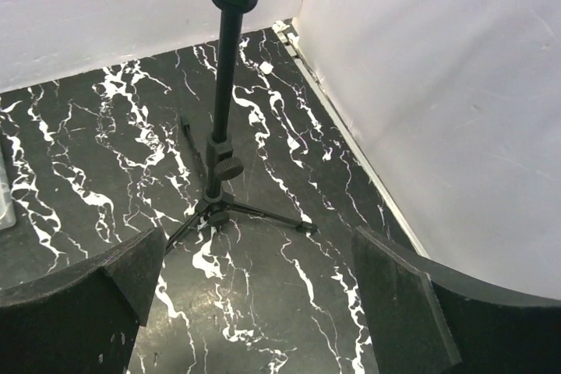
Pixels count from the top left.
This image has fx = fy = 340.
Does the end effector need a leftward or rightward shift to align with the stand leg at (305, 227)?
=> right
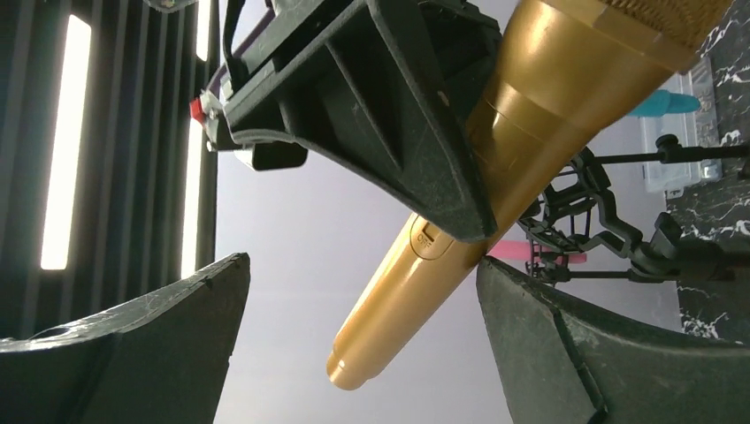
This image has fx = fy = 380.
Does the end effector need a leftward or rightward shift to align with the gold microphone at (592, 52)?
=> right
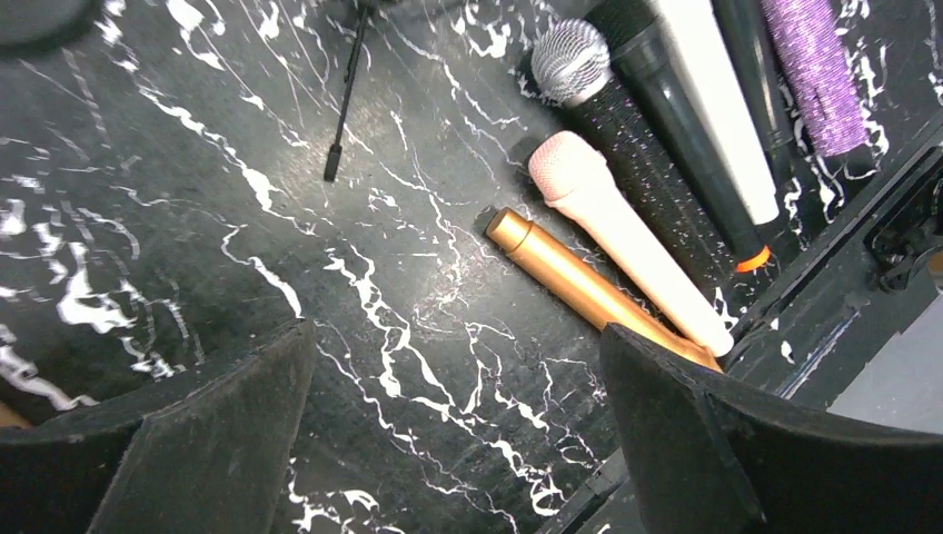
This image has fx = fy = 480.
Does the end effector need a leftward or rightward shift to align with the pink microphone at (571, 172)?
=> right
